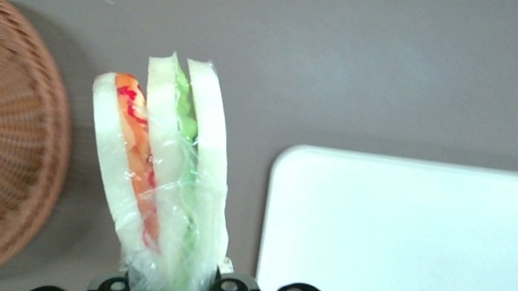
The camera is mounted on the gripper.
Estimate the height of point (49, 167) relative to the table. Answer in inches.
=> 2.2 in
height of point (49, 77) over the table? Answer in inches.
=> 2.3 in
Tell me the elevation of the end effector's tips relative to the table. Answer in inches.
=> 9.5 in
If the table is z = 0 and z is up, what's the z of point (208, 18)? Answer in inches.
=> 0.0 in
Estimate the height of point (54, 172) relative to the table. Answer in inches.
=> 2.2 in
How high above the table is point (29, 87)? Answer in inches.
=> 0.6 in
